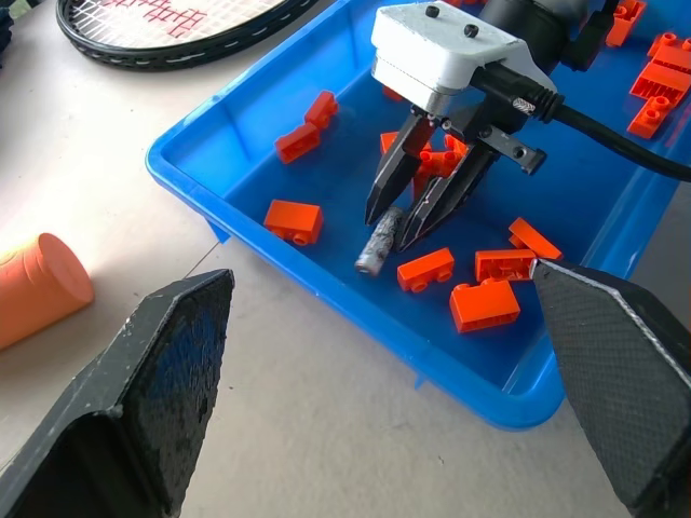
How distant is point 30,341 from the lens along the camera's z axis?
246 millimetres

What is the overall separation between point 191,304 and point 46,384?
0.698 feet

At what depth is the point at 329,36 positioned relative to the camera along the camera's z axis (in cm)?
27.2

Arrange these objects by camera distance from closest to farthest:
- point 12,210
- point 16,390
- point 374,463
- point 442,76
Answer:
point 442,76, point 374,463, point 16,390, point 12,210

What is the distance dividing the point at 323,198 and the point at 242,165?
5.7cm

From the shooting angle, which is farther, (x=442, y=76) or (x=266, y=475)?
(x=266, y=475)

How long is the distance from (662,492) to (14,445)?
0.273m

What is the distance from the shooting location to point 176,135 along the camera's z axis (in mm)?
224

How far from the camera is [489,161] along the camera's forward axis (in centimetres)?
20.9

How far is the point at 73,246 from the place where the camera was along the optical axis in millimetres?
277

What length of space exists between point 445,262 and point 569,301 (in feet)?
0.434

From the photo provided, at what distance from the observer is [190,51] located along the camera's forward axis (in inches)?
13.42

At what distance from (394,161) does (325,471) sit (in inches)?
6.29

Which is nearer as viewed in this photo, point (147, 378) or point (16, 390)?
point (147, 378)

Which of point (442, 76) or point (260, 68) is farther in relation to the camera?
point (260, 68)

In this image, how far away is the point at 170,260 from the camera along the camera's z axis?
0.261 m

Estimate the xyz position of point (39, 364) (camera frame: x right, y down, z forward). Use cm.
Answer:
(-17.3, 5.7, 23.7)

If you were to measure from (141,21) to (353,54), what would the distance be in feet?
0.734

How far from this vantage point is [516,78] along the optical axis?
153mm

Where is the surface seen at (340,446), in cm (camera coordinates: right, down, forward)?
(-0.3, 8.6, 19.9)

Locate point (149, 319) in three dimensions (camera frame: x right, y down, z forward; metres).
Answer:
(-0.032, 0.009, 0.069)

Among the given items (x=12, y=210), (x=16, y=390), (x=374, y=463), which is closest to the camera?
(x=374, y=463)

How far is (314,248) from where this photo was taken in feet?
0.812
